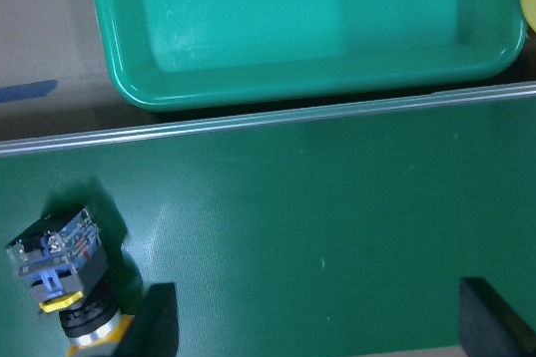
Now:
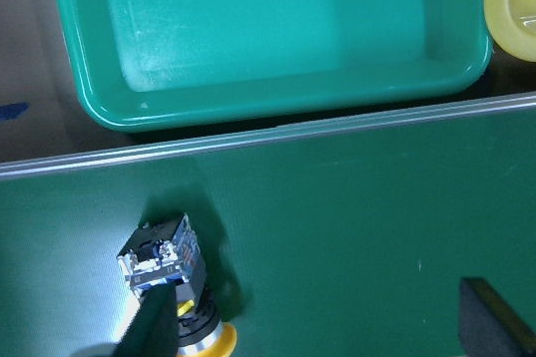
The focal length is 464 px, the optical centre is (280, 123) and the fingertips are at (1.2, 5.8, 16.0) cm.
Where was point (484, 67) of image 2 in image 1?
[517, 52]
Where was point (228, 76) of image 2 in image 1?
[256, 58]
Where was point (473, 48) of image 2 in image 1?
[507, 33]
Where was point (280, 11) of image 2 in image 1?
out of view
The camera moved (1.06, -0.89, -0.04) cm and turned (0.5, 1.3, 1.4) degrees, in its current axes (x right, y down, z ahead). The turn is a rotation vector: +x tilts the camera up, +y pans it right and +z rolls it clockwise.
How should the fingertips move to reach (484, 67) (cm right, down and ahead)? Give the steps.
In image 1: (517, 52)
Lens distortion: small
Corrected for the turn = (517, 52) rotated by (-0.5, -1.3, -1.4) degrees = (502, 51)
Shift in x = 502 - 484 = 18 px
Pixels from centre = 502 - 280 = 222 px
Depth = (focal length * move right - pixels from centre * move ahead) / shift = (464 * 1.06 - 222 * (-0.04)) / 18 = (491.84 - (-8.88)) / 18 = 500.72 / 18 = 27.8 cm
Right of the camera = (x - centre x) * depth / focal length = (484 - 280) * 27.8 / 464 = 12.2 cm
Down from the camera = (y - centre y) * depth / focal length = (67 - 123) * 27.8 / 464 = -3.4 cm
From the fingertips = (right, down, depth) - fingertips = (12.2, -3.4, 27.8) - (1.2, 5.8, 16.0) = (11.0, -9.2, 11.8) cm
If I closed now, would that point be between the fingertips? no
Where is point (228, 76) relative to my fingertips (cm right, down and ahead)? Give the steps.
In image 1: (256, 58)
Lens distortion: small
Corrected for the turn = (256, 58) rotated by (-0.5, -1.3, -1.4) degrees = (244, 63)
Shift in x = 244 - 228 = 16 px
Pixels from centre = 244 - 280 = -36 px
Depth = (focal length * move right - pixels from centre * move ahead) / shift = (464 * 1.06 - (-36) * (-0.04)) / 16 = (491.84 - 1.44) / 16 = 490.4 / 16 = 30.6 cm
Right of the camera = (x - centre x) * depth / focal length = (228 - 280) * 30.6 / 464 = -3.4 cm
Down from the camera = (y - centre y) * depth / focal length = (76 - 123) * 30.6 / 464 = -3.1 cm
From the fingertips = (right, down, depth) - fingertips = (-3.4, -3.1, 30.6) - (1.2, 5.8, 16.0) = (-4.6, -8.9, 14.6) cm
If I closed now, would that point be between the fingertips? no
